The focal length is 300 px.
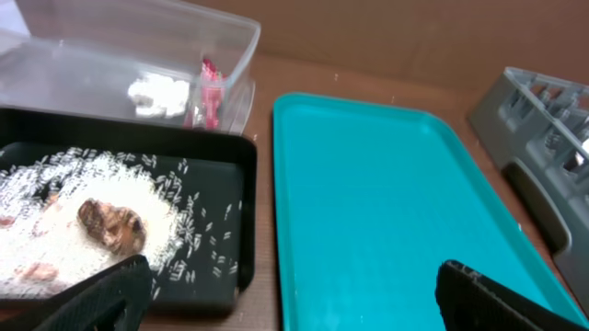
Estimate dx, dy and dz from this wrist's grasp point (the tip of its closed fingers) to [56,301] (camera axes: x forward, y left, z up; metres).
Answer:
(-0.032, 0.050, 0.005)

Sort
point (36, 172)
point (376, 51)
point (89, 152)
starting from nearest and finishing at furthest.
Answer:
point (36, 172), point (89, 152), point (376, 51)

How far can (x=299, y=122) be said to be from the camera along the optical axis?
44.6 cm

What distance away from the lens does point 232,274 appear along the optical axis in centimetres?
26.3

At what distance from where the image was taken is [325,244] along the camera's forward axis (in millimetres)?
306

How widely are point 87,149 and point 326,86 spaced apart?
0.381m

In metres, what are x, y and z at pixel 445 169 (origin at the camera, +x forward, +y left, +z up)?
(0.443, -0.224, -0.005)

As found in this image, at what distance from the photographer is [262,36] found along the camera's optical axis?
0.564m

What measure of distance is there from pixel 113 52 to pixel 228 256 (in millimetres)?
397

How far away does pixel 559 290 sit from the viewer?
31.4cm

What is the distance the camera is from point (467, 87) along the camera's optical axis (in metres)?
0.668

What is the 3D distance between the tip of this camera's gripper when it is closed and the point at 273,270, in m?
0.193

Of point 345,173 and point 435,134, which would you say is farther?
point 435,134

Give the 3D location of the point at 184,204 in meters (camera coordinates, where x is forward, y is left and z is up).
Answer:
(0.300, 0.111, -0.039)

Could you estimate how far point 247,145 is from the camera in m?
0.337

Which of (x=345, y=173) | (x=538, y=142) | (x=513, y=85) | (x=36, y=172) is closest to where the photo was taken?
(x=36, y=172)

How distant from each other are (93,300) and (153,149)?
0.958 ft

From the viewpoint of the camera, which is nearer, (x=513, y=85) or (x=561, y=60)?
(x=513, y=85)

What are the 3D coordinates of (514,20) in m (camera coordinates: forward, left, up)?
(0.570, -0.423, 0.281)

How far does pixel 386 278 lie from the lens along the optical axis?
0.295 meters

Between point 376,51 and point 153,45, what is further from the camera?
point 376,51

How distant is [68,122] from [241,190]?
19.1 cm

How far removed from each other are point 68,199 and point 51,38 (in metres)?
0.319

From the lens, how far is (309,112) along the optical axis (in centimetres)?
47.2

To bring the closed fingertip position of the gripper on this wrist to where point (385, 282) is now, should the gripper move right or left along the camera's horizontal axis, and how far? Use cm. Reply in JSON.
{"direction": "right", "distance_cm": 8.9}

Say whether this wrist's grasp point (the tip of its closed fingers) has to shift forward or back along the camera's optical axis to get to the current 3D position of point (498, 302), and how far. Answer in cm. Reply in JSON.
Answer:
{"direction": "back", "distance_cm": 2.7}

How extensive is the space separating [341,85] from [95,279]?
54.1 cm
